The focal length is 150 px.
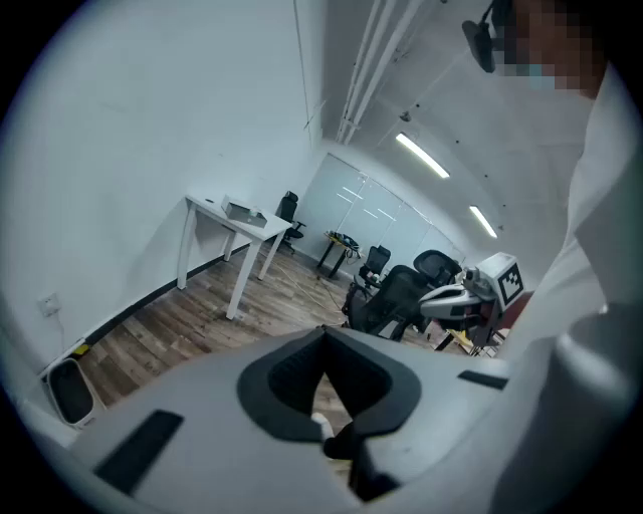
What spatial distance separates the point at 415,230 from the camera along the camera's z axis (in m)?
3.579

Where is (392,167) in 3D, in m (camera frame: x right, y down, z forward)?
(1.643, -2.147, 3.156)

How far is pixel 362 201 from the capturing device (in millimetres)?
3376

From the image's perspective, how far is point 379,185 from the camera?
3.288m

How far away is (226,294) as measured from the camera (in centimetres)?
117.7

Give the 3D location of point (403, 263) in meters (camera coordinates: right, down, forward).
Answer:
(2.129, 0.203, 3.786)

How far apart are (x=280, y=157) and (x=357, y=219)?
2.267 meters

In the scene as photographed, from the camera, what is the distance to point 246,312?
3.745 feet

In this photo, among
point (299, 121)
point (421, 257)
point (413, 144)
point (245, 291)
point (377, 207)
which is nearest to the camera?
point (421, 257)

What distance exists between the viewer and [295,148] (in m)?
1.945

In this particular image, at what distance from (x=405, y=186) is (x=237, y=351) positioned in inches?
166.07

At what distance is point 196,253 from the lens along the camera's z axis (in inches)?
40.50

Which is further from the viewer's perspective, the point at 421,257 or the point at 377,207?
the point at 377,207

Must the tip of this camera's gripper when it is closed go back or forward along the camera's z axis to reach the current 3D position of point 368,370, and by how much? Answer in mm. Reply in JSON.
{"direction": "back", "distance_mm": 44}

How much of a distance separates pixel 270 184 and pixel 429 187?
12.515 feet

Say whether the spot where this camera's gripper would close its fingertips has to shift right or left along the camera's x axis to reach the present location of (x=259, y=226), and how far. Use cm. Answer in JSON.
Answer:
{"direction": "left", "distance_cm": 39.8}

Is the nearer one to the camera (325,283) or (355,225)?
(325,283)

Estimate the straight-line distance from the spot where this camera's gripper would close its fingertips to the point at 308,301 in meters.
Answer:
1.798

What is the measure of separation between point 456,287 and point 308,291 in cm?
192.4

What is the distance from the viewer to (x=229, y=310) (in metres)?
0.958

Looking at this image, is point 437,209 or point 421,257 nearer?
point 421,257

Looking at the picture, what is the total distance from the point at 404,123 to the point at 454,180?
2.293 meters

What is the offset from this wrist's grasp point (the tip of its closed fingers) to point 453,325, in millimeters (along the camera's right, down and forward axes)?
(214, 66, 88)

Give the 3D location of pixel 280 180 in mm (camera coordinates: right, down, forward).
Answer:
(-670, -1177, 2148)

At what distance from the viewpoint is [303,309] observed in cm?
162.1

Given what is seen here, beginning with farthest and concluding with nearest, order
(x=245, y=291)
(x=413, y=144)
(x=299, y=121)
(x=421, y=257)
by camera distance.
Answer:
(x=413, y=144), (x=299, y=121), (x=245, y=291), (x=421, y=257)

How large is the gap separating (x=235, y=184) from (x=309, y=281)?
66.39 inches
